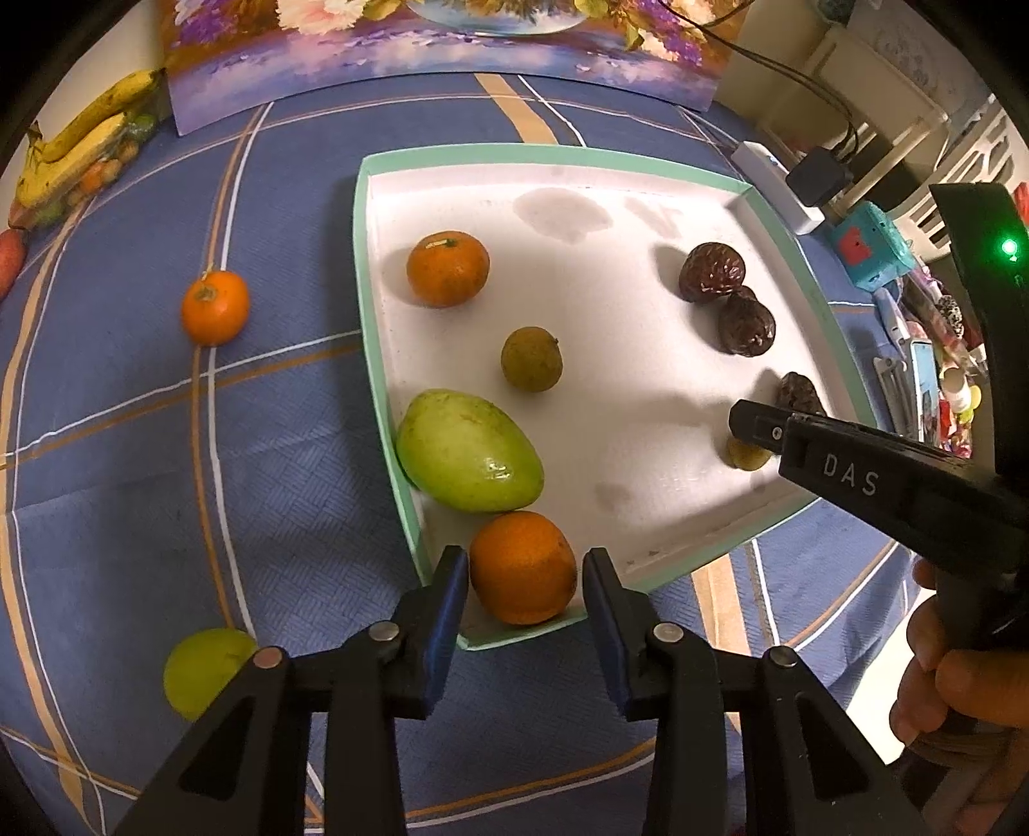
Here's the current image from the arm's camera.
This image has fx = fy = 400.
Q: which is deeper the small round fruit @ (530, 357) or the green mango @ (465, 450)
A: small round fruit
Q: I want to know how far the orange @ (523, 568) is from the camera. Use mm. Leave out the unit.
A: 111
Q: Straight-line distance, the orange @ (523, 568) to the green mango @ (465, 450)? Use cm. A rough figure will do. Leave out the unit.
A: 4
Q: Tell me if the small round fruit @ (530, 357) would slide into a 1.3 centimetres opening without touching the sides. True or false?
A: False
